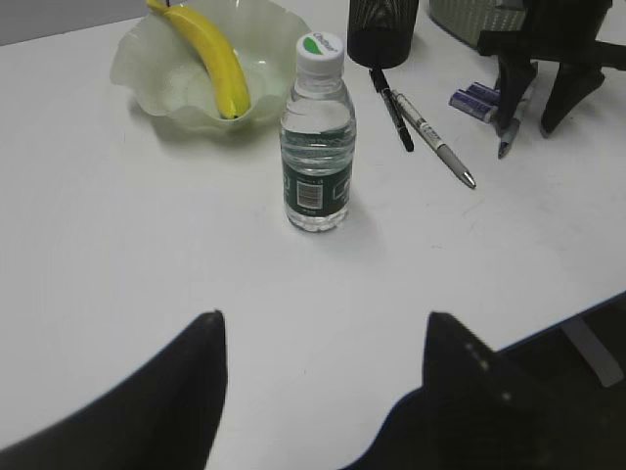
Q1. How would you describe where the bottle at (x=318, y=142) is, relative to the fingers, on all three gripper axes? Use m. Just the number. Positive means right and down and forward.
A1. (+0.00, +0.00, +0.24)

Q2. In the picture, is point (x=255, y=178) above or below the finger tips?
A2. above

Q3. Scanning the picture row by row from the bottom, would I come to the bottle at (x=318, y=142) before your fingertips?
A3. no

